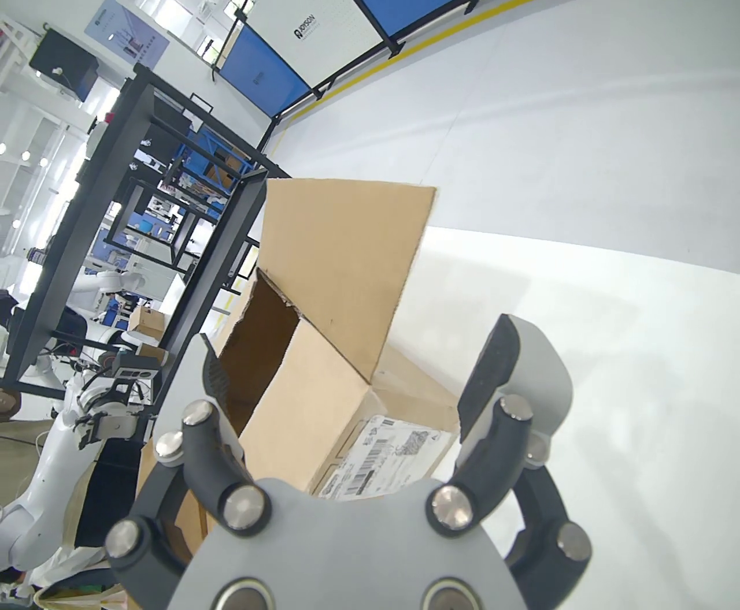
### which is nearer, the spot at pixel <485, 456> or the box located at <342, 259>
the spot at pixel <485, 456>

### which is nearer, the spot at pixel <578, 514> or the spot at pixel <242, 399>
the spot at pixel <578, 514>

### which is nearer, the spot at pixel <269, 316> or the spot at pixel <261, 432>
the spot at pixel <261, 432>

### which is nearer, the spot at pixel <611, 408> or the spot at pixel <472, 296>
the spot at pixel <611, 408>

### Please give distance of the spot at pixel <472, 296> from the box located at <342, 259>.
approximately 186 mm

